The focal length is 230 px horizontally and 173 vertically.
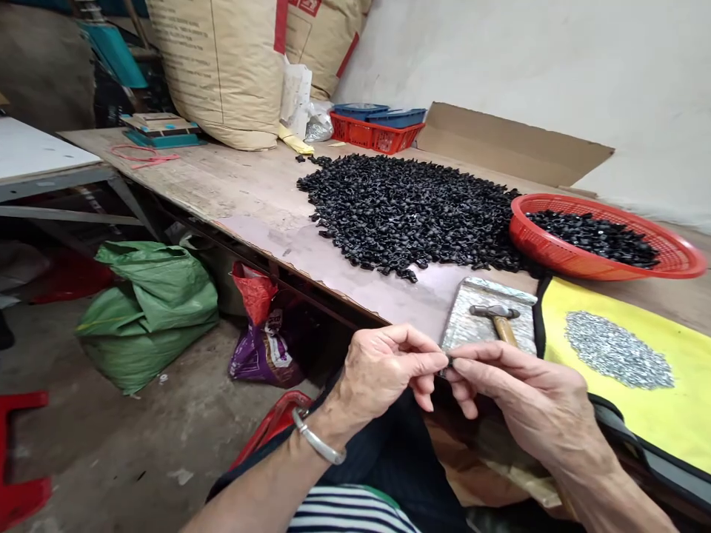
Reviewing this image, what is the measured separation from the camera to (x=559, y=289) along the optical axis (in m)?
0.426

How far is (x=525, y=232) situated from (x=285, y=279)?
0.475m

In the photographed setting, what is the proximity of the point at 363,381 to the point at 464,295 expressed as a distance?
0.263 meters

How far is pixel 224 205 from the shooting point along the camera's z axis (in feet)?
1.600

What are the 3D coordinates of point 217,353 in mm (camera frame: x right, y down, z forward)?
(-556, 463, 903)

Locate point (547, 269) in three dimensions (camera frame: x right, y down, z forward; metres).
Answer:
(0.352, 0.008, 0.457)

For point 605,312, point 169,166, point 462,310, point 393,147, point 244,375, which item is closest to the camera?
point 462,310

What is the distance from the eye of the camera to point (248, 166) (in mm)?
652

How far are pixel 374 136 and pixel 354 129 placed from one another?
8.6 cm

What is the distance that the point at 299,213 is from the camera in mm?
502

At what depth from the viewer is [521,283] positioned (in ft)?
1.453

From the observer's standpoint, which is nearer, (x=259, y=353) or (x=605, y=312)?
(x=605, y=312)

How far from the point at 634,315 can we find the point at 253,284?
27.65 inches

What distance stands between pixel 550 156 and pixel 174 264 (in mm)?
1252

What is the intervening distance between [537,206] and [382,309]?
50.3 cm

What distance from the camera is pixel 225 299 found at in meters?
0.863

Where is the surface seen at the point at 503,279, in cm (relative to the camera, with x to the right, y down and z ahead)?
(26.9, 3.1, 44.6)

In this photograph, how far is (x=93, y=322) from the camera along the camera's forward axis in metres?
0.747

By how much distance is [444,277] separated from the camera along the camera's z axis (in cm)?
42.5

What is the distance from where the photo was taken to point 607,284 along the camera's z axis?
1.681 feet

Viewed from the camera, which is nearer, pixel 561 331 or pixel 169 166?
pixel 561 331

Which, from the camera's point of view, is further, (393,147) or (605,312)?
(393,147)

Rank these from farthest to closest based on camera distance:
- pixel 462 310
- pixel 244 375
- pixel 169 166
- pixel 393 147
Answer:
pixel 393 147 → pixel 244 375 → pixel 169 166 → pixel 462 310
